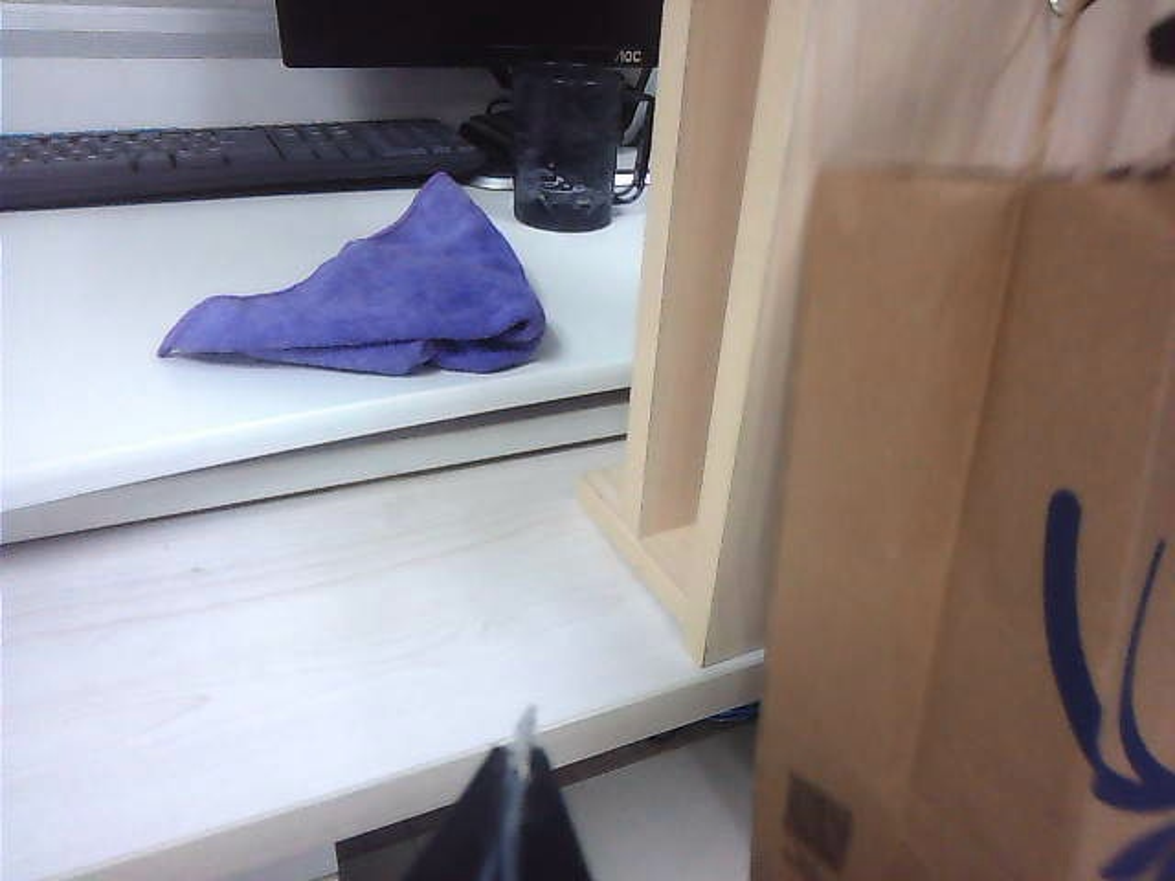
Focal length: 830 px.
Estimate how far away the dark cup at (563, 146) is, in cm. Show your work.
Physical span ≈ 6.8 cm
Edge pixels: (516, 146), (615, 146)
Span in pixels = 615 − 516 = 99 px
Depth = focal length × physical span ÷ span in pixels = 830 × 6.8 ÷ 99 = 57.0 cm
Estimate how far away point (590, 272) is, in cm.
51.9
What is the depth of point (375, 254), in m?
0.422
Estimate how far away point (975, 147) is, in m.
0.256
